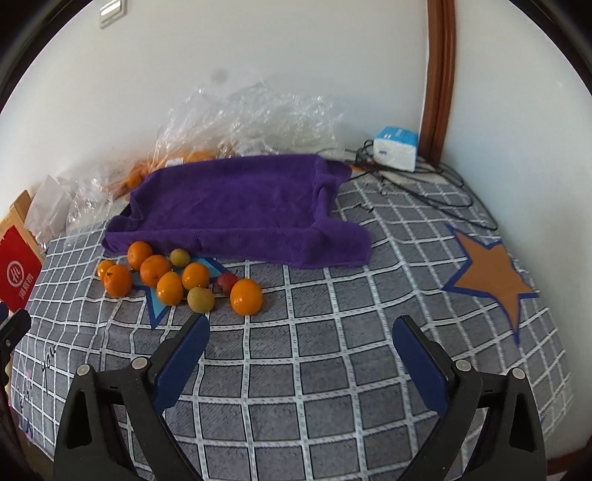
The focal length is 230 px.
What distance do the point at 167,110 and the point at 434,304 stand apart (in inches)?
24.99

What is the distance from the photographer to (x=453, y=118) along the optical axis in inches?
15.84

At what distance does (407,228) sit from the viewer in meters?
0.279

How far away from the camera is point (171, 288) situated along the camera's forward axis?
0.206 metres

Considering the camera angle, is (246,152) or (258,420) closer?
(258,420)

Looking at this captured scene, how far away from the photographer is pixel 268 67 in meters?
0.377

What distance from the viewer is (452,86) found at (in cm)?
35.4

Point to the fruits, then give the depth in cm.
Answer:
(174, 279), 21.2 cm

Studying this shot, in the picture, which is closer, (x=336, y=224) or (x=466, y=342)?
(x=466, y=342)

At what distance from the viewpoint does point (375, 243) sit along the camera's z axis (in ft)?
0.847

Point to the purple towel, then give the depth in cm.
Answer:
[237, 207], 31.9 cm

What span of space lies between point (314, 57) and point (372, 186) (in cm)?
33.6

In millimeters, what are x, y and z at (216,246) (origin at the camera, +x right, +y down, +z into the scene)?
(-95, -7, 248)

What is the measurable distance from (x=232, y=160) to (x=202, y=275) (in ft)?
0.818

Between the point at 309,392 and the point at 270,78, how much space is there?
0.557 meters

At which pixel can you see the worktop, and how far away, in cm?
(333, 370), 16.8 cm

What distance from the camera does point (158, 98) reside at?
1.229 feet

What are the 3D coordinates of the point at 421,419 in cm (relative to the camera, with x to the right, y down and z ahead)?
(9.6, 13.3, 12.6)

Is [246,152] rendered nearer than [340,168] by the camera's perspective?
No

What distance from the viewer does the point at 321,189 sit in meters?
0.290
